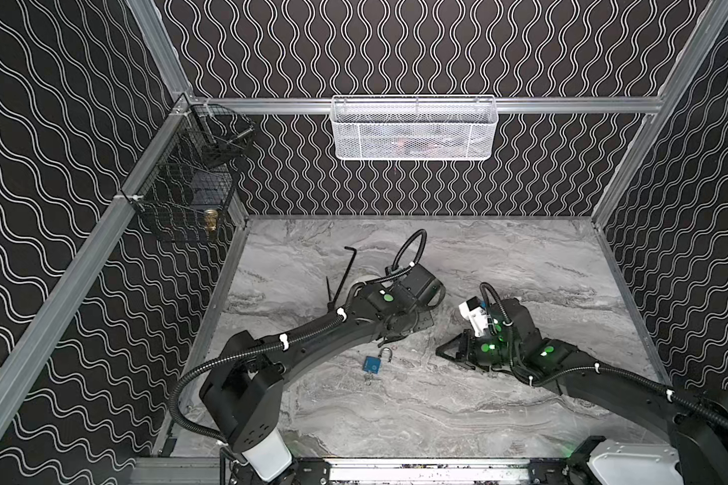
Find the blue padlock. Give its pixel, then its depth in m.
(371, 364), 0.912 m
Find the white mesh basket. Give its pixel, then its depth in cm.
(368, 132), 104.6 cm
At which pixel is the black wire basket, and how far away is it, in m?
(191, 186), 0.924 m
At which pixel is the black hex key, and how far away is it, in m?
(349, 266), 1.095 m
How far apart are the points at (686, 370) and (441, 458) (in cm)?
61.1
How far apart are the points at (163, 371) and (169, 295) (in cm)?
17.5
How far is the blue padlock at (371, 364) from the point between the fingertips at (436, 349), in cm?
18.9
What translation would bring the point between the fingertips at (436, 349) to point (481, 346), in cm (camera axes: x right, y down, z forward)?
8.0, -2.7, -8.7
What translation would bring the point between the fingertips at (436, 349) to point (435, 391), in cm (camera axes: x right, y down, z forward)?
0.4, 11.3, 6.4
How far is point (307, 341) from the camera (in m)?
0.49
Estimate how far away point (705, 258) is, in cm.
80.9
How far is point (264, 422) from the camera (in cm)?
46.0
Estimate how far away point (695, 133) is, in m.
0.86
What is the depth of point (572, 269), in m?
1.10
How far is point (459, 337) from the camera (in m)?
0.77
